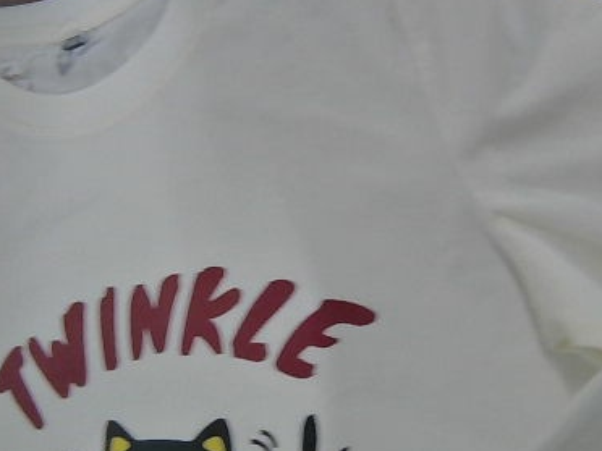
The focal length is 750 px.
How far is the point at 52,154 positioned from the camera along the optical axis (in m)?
0.446

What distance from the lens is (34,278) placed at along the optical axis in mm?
442

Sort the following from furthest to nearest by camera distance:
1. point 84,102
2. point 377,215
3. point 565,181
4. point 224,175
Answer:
point 84,102
point 224,175
point 377,215
point 565,181

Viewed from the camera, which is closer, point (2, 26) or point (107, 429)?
point (107, 429)

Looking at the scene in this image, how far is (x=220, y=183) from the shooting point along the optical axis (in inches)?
15.75

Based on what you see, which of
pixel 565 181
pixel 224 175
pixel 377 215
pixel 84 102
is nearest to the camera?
pixel 565 181

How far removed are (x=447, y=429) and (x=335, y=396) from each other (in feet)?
0.184

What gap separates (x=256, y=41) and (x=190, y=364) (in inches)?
6.87

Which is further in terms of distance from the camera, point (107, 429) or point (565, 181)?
point (107, 429)

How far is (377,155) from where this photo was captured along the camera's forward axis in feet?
1.203

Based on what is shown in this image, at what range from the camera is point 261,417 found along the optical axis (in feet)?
1.231

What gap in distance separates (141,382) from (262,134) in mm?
149

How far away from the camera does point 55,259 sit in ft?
1.437

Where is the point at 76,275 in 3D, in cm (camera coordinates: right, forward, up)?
(-12.8, 43.1, -2.9)

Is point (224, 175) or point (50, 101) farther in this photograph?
point (50, 101)

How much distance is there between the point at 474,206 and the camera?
0.346m

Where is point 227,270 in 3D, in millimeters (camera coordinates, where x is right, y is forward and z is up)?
(-39, 394, -24)

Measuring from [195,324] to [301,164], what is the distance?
0.102 meters

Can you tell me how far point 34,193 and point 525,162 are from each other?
281 millimetres

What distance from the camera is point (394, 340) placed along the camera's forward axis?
35.3cm

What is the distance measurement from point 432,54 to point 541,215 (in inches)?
3.68

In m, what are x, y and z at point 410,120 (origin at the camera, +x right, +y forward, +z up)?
(0.053, 0.362, 0.051)

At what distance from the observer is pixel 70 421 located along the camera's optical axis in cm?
42.2
